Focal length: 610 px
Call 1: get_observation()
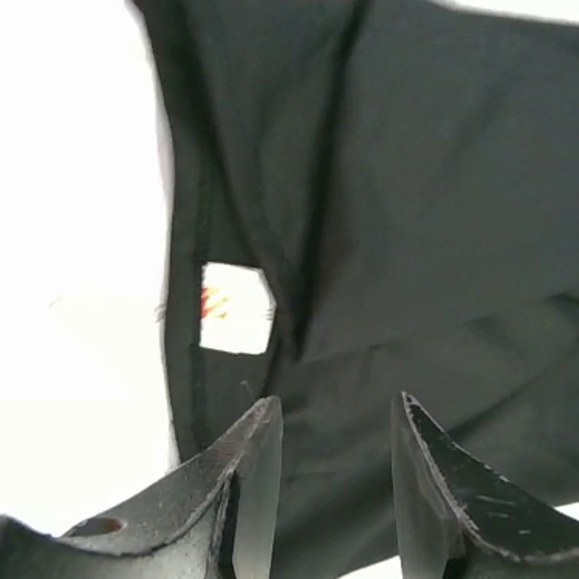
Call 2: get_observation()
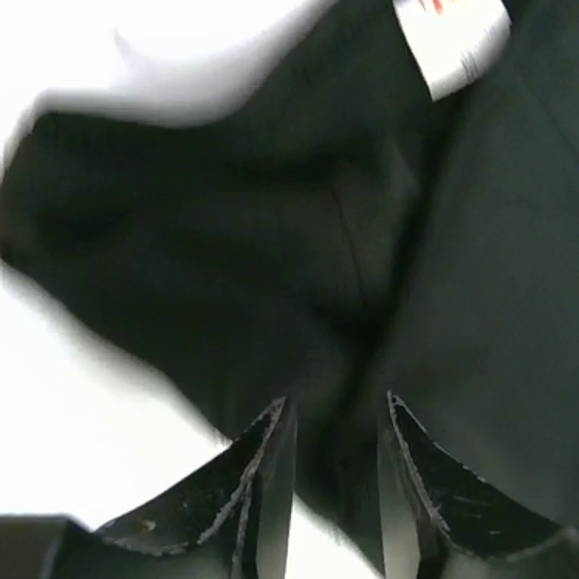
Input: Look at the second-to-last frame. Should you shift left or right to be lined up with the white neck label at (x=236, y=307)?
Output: left
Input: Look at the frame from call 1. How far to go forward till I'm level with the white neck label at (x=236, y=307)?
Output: 2.5 inches
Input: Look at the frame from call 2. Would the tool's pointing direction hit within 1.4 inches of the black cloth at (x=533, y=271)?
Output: no
